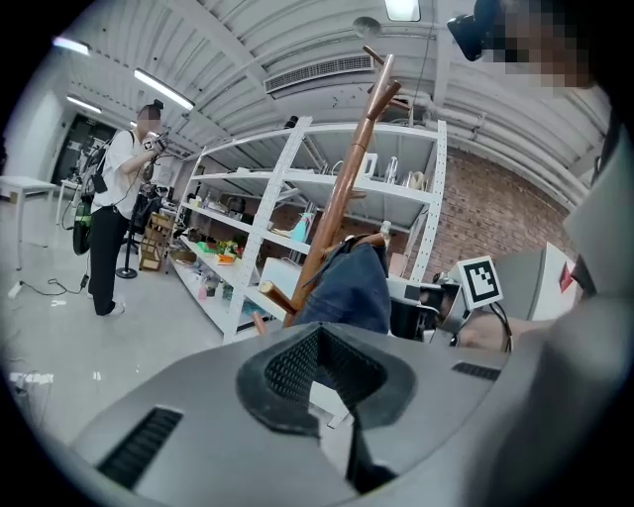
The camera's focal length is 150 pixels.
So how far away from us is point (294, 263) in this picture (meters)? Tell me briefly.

About 1.03m.

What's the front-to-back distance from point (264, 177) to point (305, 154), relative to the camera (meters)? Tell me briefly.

0.28m.

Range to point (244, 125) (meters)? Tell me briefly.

Approximately 2.21m.

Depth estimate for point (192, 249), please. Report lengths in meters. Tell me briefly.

Roughly 1.36m from the viewpoint.

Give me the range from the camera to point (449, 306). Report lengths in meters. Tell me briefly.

0.16m.

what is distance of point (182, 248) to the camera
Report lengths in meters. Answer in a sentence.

I'd estimate 1.72m.

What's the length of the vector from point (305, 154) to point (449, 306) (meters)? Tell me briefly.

Just about 1.54m.

